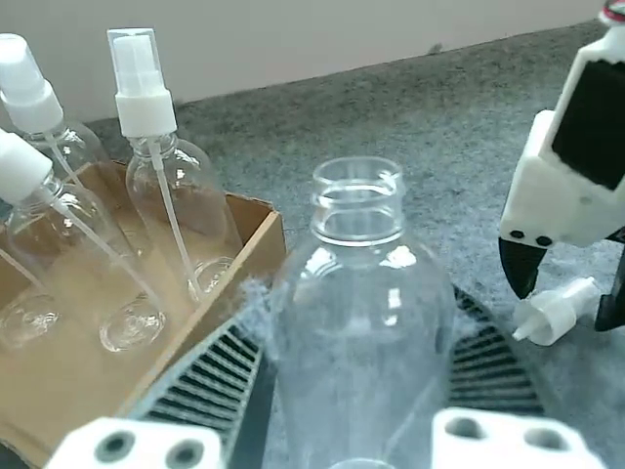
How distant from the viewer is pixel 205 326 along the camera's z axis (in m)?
0.203

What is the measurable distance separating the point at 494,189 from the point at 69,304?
0.276m

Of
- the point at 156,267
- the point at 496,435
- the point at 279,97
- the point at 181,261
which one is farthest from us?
the point at 279,97

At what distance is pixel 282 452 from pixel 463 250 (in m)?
0.151

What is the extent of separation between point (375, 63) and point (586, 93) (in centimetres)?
32.5

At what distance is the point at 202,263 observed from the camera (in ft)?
0.782

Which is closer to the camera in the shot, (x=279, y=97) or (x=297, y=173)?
(x=297, y=173)

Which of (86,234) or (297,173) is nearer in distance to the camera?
(86,234)

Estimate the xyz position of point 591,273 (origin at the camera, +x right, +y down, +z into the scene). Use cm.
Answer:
(15.3, 2.2, 24.3)

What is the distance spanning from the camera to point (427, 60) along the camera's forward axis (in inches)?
16.79

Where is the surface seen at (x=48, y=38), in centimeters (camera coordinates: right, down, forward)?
(-21.7, -15.9, 36.3)

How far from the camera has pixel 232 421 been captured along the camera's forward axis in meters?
0.086

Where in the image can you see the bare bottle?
(355, 263)

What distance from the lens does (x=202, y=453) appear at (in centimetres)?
7.4

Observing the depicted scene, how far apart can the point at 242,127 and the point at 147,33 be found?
0.204 meters

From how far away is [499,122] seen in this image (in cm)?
34.8

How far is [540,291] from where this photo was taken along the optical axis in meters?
0.237

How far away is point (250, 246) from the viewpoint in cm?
22.6
